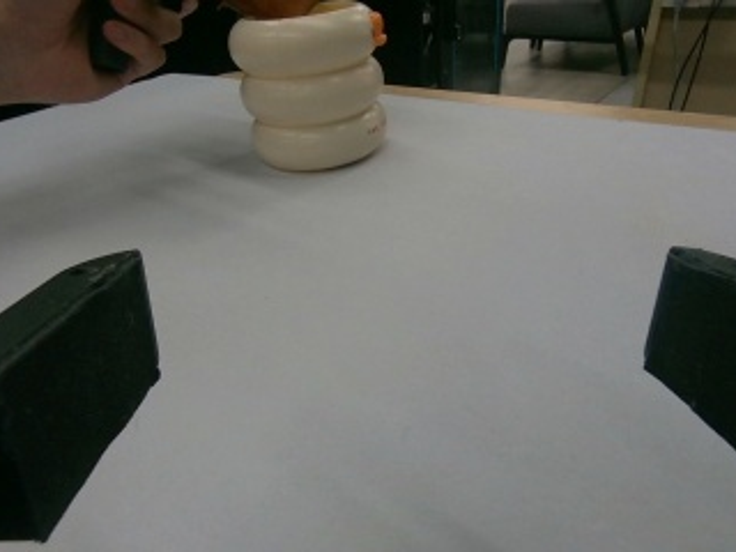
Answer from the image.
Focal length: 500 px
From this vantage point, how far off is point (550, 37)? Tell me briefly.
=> Point (550, 37) sits 294.4 centimeters from the camera.
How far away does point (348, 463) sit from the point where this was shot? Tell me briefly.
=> Seen from the camera, point (348, 463) lies at a depth of 15.8 centimeters.
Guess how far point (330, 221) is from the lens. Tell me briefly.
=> Point (330, 221) has a depth from the camera of 29.4 centimeters.
